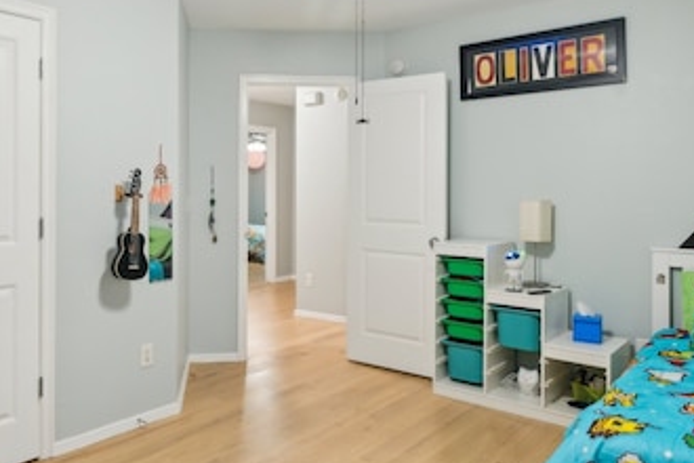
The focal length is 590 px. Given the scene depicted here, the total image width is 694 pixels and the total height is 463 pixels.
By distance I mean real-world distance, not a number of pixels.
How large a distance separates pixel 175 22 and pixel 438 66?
1.96 meters

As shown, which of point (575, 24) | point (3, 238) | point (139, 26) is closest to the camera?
point (3, 238)

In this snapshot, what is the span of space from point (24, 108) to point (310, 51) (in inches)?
92.2

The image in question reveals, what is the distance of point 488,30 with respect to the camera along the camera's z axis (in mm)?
4069

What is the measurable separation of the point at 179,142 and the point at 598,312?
275 centimetres

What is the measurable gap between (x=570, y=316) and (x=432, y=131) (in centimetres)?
148

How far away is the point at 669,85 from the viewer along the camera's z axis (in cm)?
351

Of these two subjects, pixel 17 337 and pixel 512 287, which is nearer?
pixel 17 337

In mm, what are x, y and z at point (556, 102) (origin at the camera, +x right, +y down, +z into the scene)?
(1312, -842, 3876)

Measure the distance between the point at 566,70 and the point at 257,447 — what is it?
2886mm

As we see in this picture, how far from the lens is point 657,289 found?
356 cm

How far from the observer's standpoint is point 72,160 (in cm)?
279

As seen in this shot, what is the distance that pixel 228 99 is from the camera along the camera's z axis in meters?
4.35

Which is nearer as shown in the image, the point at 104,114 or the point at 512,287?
the point at 104,114

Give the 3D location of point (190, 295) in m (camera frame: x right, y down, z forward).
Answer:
(-1.21, 0.47, 4.40)

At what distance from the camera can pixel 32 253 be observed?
266 centimetres

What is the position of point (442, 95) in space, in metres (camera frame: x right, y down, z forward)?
(0.64, -0.95, 4.09)

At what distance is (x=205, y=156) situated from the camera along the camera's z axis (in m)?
4.36

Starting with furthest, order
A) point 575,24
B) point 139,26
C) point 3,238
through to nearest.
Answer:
point 575,24 → point 139,26 → point 3,238

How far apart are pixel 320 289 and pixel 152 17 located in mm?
3532

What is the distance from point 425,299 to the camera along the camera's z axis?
13.7ft

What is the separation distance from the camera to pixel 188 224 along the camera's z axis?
4277 mm

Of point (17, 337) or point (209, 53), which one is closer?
point (17, 337)
